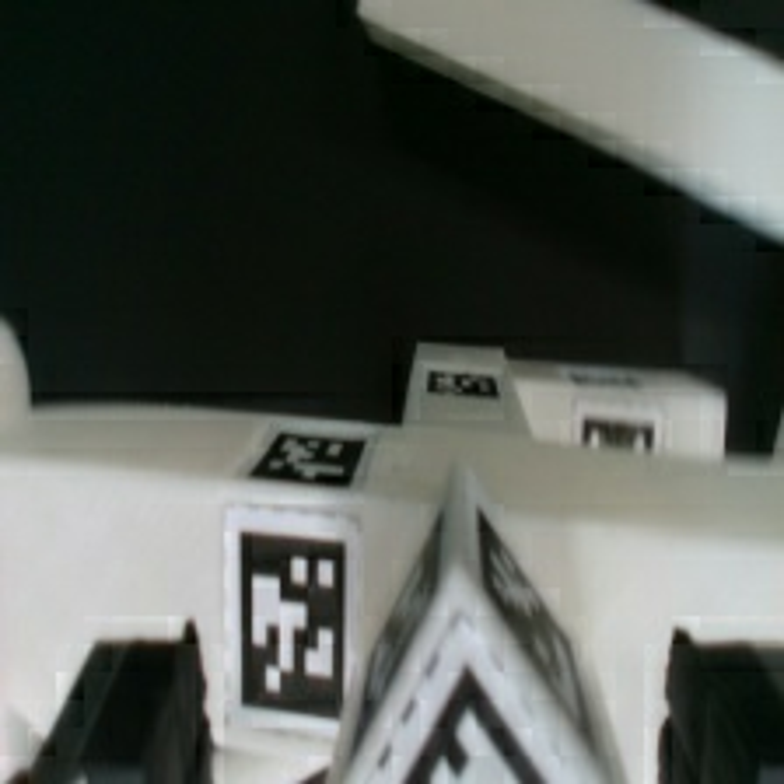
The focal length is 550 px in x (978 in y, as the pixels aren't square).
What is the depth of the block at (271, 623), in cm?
10.2
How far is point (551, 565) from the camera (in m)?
0.099
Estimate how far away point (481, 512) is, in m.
0.091
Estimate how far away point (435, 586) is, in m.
0.071
